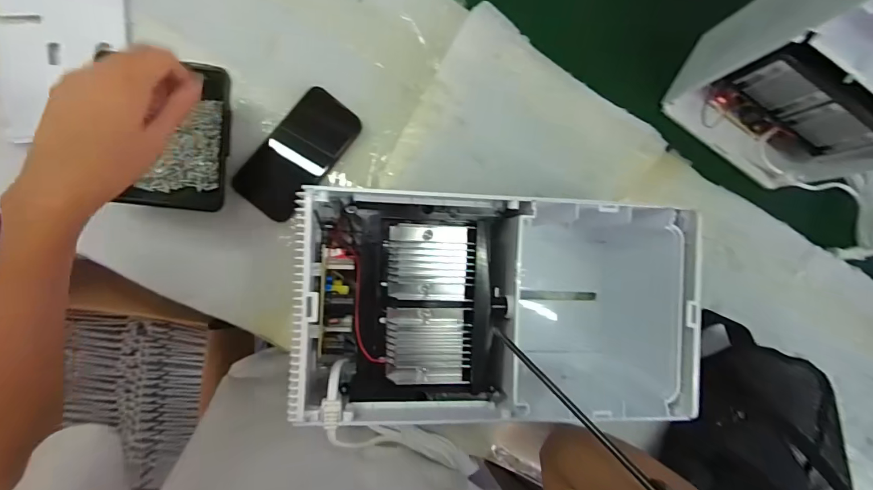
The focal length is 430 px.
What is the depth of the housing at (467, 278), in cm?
42.9
